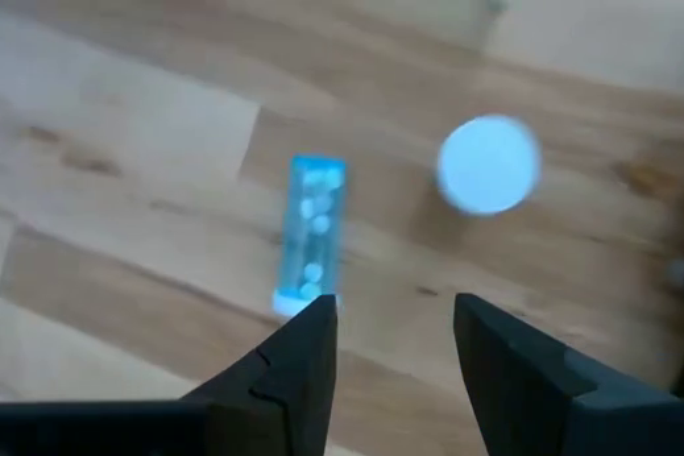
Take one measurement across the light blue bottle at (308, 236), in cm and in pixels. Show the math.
Real size ~ 2.5 cm
Opposite edges: (283, 233), (339, 241)
Size in the image = sqrt((339 - 283)**2 + (241 - 233)**2) = 57 px
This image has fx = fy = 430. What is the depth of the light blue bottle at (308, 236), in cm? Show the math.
Depth = focal length * real size / size in the image = 430 * 2.5 / 57 = 18.9 cm
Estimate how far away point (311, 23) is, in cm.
18.0
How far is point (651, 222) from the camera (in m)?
0.169
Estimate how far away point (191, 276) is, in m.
0.197
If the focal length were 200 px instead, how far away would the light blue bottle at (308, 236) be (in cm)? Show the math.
Depth = focal length * real size / size in the image = 200 * 2.5 / 57 = 8.8 cm
